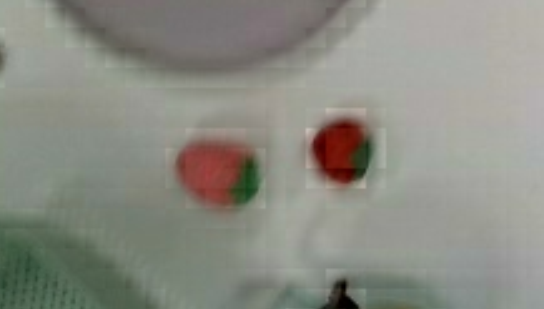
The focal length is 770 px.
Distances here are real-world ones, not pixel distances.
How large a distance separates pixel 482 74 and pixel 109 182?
9.73 inches

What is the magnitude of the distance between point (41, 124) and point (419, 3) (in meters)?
0.252

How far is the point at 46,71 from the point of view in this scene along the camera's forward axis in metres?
0.521

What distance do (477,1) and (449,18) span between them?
0.068ft

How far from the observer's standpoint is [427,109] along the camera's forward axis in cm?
48.6

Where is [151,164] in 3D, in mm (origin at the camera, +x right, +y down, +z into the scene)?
(-75, 7, 510)

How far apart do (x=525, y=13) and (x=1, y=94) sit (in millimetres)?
336

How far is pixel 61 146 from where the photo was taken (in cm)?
51.8

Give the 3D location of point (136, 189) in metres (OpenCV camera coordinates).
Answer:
(-0.085, 0.023, 0.510)

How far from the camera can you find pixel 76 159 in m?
0.516

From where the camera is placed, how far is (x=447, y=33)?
0.484 metres

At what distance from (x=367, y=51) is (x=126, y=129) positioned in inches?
6.34

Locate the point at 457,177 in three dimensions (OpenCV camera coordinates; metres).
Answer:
(0.118, 0.014, 0.483)

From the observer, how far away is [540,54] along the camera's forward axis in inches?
18.69

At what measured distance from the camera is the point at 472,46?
481 mm

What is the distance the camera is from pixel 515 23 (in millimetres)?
477

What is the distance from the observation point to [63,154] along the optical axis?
0.517 m
